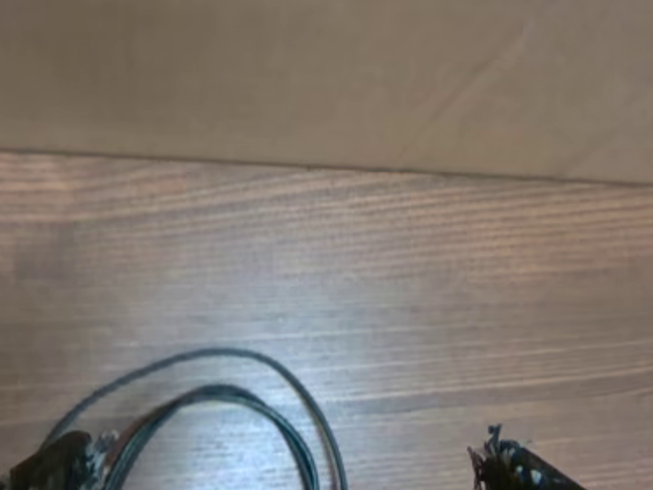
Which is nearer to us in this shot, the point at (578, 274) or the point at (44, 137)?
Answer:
the point at (44, 137)
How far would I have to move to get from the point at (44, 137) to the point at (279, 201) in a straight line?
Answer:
6.1 inches or so.
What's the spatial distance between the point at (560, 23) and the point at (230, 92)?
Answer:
6.9 inches
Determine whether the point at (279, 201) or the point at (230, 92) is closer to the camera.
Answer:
That's the point at (230, 92).
